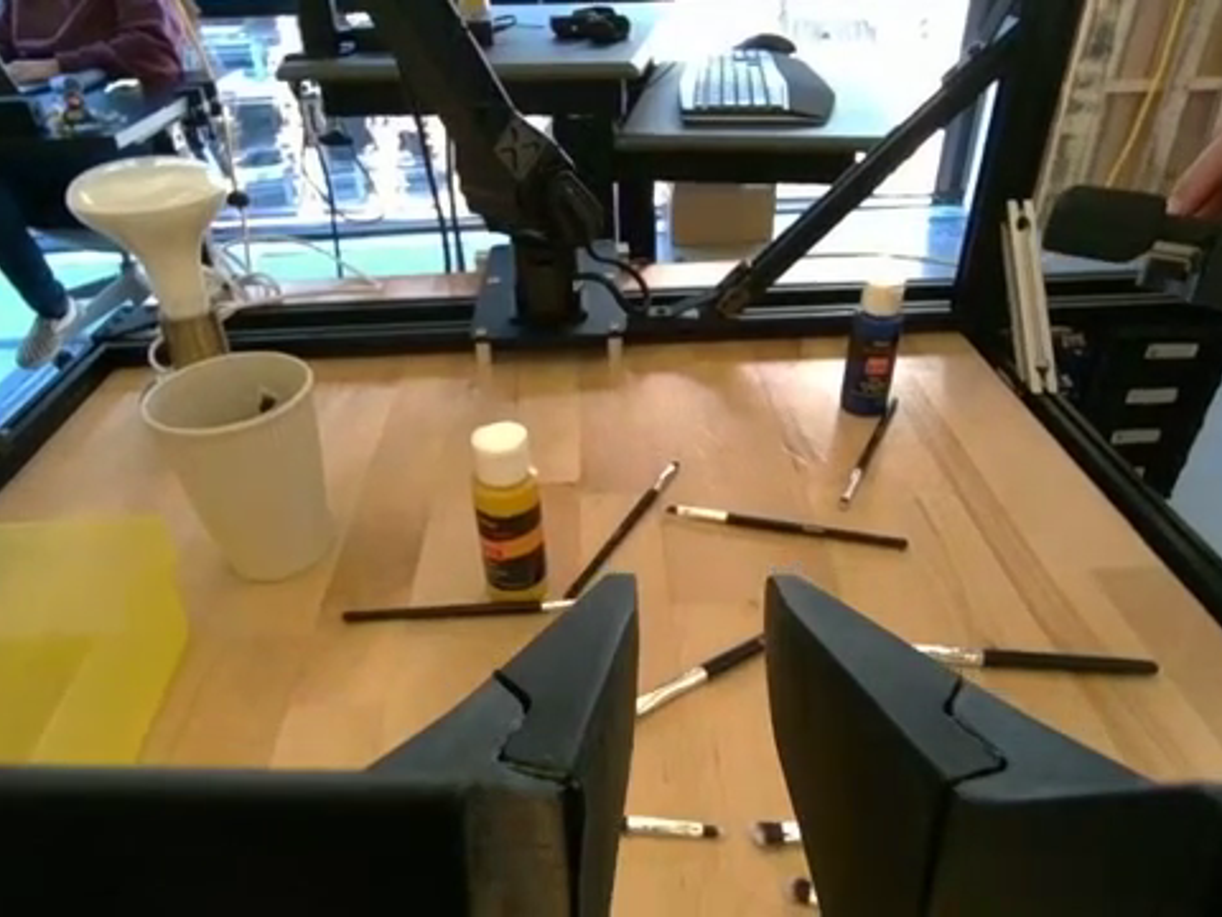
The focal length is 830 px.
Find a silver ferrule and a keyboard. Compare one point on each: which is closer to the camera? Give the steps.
Silver ferrule: at (668, 691), depth ≈ 39.0 cm
Keyboard: at (747, 87), depth ≈ 112.1 cm
Comparison: 39.0 < 112.1
Closer to the camera: silver ferrule
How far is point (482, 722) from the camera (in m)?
0.07
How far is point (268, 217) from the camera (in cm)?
325.7
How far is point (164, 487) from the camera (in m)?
0.54
